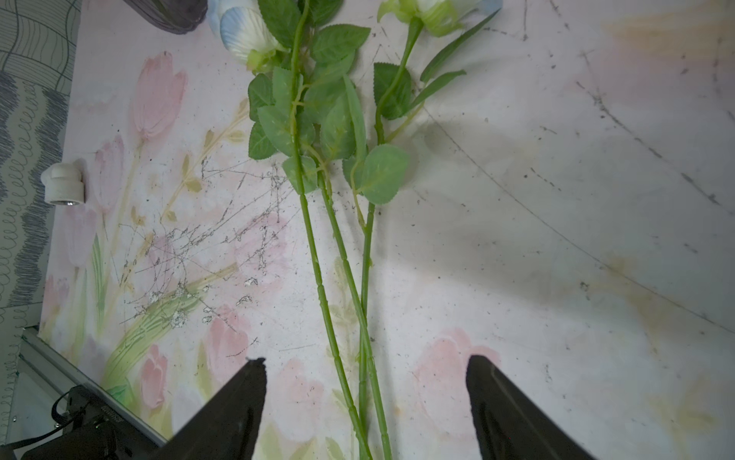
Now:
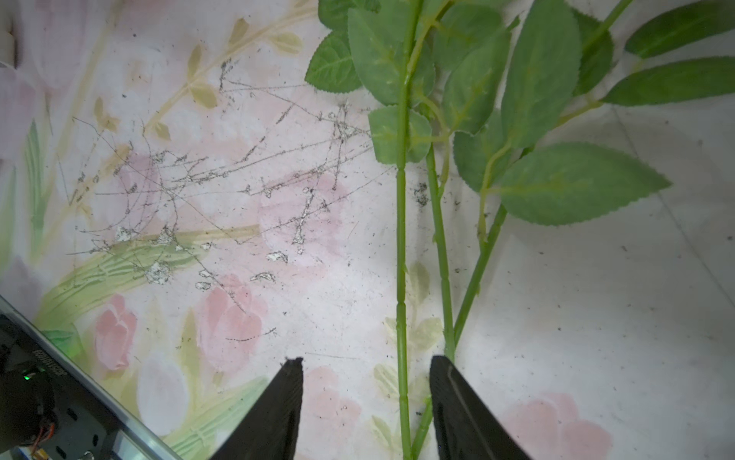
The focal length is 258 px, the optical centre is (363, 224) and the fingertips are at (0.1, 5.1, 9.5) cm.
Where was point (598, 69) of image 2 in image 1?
[407, 96]
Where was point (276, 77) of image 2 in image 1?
[233, 159]
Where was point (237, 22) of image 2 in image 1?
[207, 133]
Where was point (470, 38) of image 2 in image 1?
[332, 101]
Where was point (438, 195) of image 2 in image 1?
[332, 204]
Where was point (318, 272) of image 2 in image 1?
[277, 285]
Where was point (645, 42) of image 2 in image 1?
[426, 72]
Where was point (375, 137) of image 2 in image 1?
[290, 179]
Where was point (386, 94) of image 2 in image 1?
[288, 151]
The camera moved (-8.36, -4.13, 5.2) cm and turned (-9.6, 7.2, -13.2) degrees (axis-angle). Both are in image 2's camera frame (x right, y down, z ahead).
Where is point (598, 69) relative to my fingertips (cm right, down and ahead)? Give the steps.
Same point in image 1: (407, 96)
Lens distortion: small
Without the rotation = (407, 96) rotated by (9.6, -7.2, 13.2) degrees = (412, 52)
Shift in x = 412 - 598 = -186 px
Pixels from centre = 412 - 363 = 49 px
Depth = (focal length * move right - pixels from centre * move ahead) / shift = (258 * (-8.36) - 49 * 5.2) / (-186) = (-2156.88 - 254.8) / (-186) = -2411.68 / (-186) = 13.0 cm
Right of the camera: about 11.9 cm
Down from the camera: about -7.3 cm
From the fingertips = (right, down, depth) - fingertips = (11.9, -7.3, 13.0) - (0.1, 5.1, 9.5) = (11.8, -12.4, 3.5) cm
Between the fingers? no
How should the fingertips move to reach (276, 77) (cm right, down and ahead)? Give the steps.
Same point in image 1: (233, 159)
Lens distortion: small
Without the rotation = (233, 159) rotated by (9.6, -7.2, 13.2) degrees = (205, 67)
Shift in x = 205 - 276 = -71 px
Pixels from centre = 205 - 363 = -158 px
Depth = (focal length * move right - pixels from centre * move ahead) / shift = (258 * (-8.36) - (-158) * 5.2) / (-71) = (-2156.88 - (-821.6)) / (-71) = -1335.28 / (-71) = 18.8 cm
Right of the camera: about -6.4 cm
Down from the camera: about -10.0 cm
From the fingertips = (right, down, depth) - fingertips = (-6.4, -10.0, 18.8) - (0.1, 5.1, 9.5) = (-6.5, -15.1, 9.3) cm
Between the fingers? no
